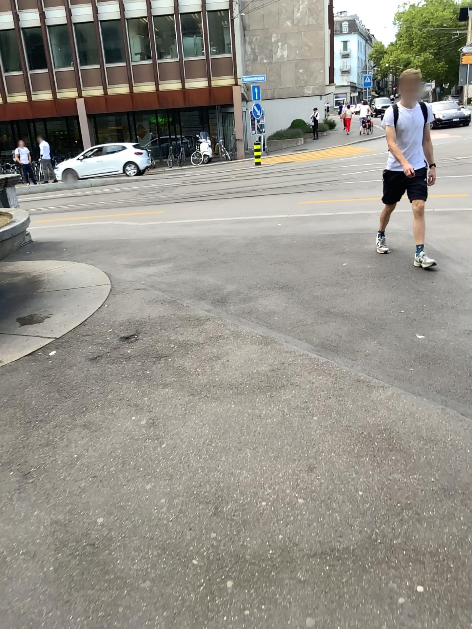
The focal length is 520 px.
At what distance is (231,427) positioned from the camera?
2775mm

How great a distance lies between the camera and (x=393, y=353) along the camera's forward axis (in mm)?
3473

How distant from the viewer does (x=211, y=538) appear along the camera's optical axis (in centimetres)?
202

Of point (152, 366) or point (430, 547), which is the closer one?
point (430, 547)

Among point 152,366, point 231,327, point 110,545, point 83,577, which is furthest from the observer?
point 231,327

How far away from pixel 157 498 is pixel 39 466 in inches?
26.9

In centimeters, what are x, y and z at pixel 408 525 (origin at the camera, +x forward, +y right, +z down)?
(202, 67, 84)

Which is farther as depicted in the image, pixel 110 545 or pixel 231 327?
pixel 231 327

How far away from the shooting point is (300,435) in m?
2.66

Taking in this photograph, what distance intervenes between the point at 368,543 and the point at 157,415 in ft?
4.57

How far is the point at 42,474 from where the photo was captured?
8.18ft

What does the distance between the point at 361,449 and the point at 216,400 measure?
0.92 m

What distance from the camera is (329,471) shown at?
236cm

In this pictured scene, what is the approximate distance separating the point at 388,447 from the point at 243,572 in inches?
39.2

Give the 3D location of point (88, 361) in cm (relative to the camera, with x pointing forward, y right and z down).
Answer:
(374, -105, 38)

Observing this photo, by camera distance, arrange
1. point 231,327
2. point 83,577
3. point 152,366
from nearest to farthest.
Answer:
point 83,577 < point 152,366 < point 231,327

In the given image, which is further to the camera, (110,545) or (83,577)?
(110,545)

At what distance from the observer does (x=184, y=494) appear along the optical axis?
229 cm

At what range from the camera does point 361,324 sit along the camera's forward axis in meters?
4.01

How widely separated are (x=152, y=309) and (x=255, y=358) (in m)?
1.47

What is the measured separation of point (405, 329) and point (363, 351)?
1.59 feet

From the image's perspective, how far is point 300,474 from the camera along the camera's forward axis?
2361mm

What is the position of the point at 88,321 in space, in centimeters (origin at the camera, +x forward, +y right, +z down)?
(450, -126, 12)
